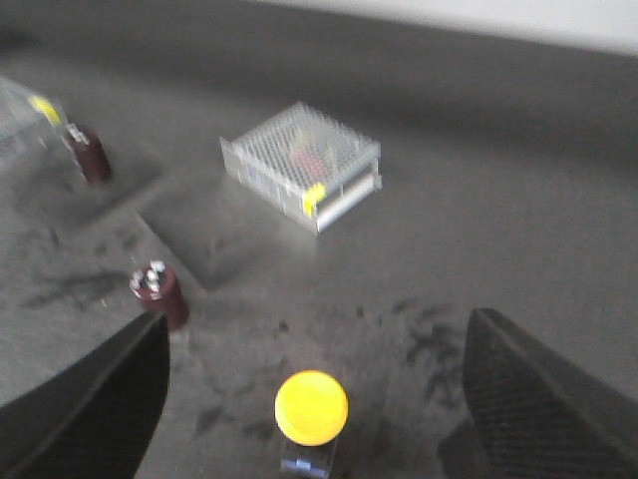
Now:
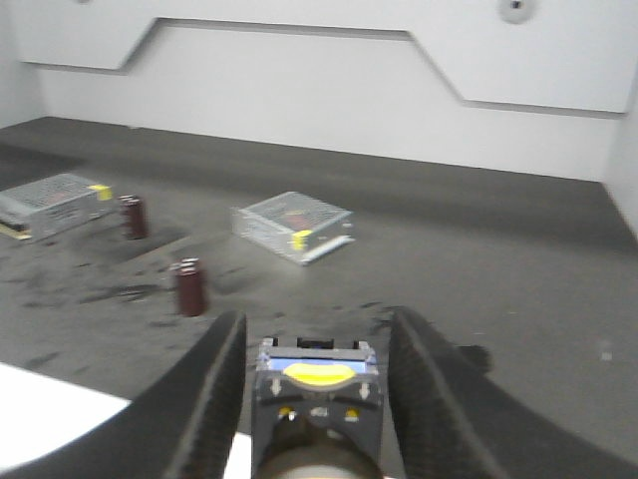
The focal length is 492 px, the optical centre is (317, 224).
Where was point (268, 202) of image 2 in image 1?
[268, 129]
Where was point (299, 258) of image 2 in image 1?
[311, 223]
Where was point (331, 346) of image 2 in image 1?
moved
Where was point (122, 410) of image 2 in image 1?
on the gripper
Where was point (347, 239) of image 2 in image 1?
[376, 184]
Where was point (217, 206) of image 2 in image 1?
[204, 119]
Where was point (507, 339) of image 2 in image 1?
[593, 375]
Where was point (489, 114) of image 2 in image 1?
out of view
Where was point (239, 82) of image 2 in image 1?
out of view
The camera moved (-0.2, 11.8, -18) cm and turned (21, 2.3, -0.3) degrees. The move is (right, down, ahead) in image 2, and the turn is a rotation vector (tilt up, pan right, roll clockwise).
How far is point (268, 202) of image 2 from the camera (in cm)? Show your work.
Same point in image 1: (268, 129)
Lens distortion: small
With the camera's turn undone = (268, 129) rotated by (-21, -2.3, 0.3) degrees = (248, 311)
Disparity in y = 311 - 202 = 109 px
Pixels from centre = 311 - 224 = 87 px
Depth = (focal length * move down - pixels from centre * move ahead) / disparity = (492 * 11.8 - 87 * (-18)) / 109 = (5805.6 - (-1566)) / 109 = 7371.6 / 109 = 67.6 cm
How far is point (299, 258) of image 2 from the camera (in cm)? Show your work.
Same point in image 1: (311, 223)
Lens distortion: small
With the camera's turn undone = (311, 223) rotated by (-21, -2.3, 0.3) degrees = (289, 412)
Disparity in y = 412 - 258 = 154 px
Pixels from centre = 412 - 224 = 188 px
Depth = (focal length * move down - pixels from centre * move ahead) / disparity = (492 * 11.8 - 188 * (-18)) / 154 = (5805.6 - (-3384)) / 154 = 9189.6 / 154 = 59.7 cm
